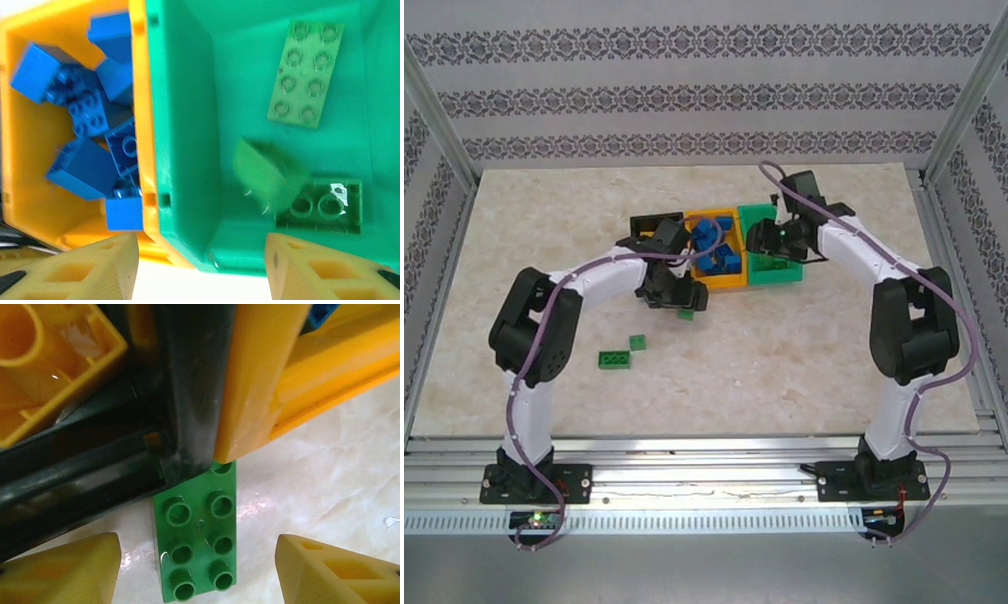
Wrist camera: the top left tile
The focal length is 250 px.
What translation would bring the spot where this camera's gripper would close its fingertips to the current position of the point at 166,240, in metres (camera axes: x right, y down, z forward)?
(-0.017, 0.009, 0.030)

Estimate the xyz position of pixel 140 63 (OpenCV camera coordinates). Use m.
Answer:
(-0.031, -0.046, 0.126)

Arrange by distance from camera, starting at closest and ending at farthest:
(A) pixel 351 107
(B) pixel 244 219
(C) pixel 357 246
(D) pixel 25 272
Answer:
1. (D) pixel 25 272
2. (C) pixel 357 246
3. (A) pixel 351 107
4. (B) pixel 244 219

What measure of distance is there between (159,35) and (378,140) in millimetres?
134

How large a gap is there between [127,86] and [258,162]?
111 millimetres

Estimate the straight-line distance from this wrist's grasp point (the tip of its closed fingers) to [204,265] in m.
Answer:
0.061

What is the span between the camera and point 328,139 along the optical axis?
160 mm

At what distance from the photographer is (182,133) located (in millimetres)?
128

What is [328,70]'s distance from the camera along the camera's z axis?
0.143 metres

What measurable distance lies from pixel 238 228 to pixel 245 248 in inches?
1.02

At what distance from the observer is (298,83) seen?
0.151 m

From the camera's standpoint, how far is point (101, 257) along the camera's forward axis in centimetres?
7.1

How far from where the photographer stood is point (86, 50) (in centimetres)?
19.6

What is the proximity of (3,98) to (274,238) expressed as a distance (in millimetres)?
192

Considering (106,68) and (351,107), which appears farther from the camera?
(106,68)

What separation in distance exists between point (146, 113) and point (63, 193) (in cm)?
12.1

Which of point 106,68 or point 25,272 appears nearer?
point 25,272

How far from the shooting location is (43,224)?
18.0cm

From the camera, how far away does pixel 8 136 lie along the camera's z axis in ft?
0.542

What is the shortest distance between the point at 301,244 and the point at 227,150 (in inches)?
4.28

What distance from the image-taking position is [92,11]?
5.98 inches

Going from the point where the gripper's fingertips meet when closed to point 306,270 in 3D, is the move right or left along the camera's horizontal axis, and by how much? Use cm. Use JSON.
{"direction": "right", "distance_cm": 2.7}

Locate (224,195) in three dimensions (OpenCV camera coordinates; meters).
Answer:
(0.018, 0.032, 0.183)

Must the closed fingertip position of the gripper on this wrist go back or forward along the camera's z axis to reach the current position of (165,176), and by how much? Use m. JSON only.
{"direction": "forward", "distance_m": 0.024}

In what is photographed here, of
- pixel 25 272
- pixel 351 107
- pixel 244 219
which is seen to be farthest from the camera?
pixel 244 219

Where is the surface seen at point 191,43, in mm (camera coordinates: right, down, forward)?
(-5, -66, 149)
